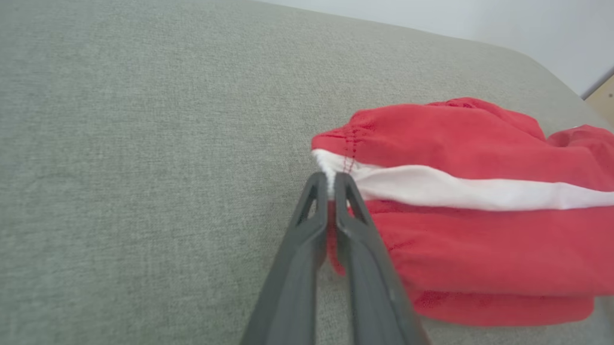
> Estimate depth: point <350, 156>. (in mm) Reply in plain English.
119mm or so.
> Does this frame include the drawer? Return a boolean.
False
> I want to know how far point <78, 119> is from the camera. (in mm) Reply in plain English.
About 153mm from the camera.
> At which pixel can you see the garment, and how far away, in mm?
<473, 214>, 142mm
